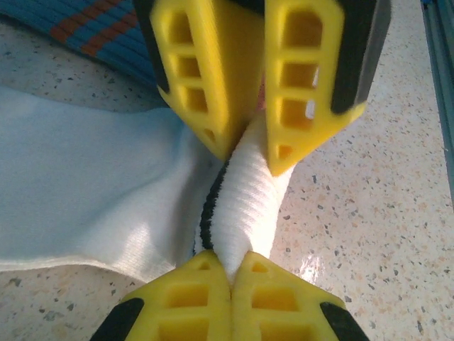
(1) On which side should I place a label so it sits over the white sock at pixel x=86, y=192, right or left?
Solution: left
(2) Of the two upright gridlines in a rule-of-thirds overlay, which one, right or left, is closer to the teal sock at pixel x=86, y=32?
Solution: left
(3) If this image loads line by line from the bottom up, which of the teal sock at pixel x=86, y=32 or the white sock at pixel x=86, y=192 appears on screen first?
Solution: the white sock
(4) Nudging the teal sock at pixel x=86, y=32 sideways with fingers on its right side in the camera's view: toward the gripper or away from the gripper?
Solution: away from the gripper
